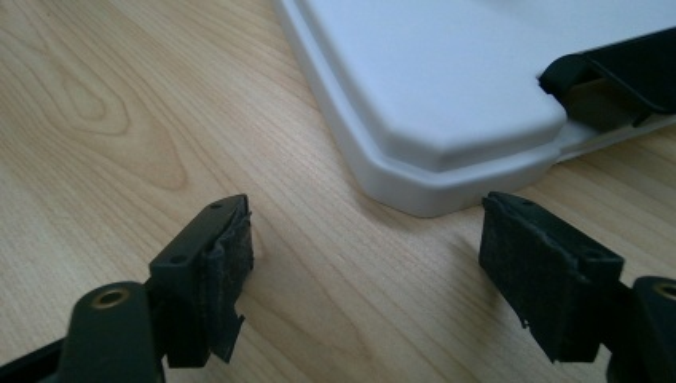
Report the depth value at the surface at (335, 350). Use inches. approximately 3.7 in
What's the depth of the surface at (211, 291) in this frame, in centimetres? approximately 6.4 cm
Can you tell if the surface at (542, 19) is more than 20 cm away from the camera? no
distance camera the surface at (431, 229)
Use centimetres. approximately 11.0 cm
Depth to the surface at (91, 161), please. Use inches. approximately 4.8 in
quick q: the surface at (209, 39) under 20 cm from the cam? yes
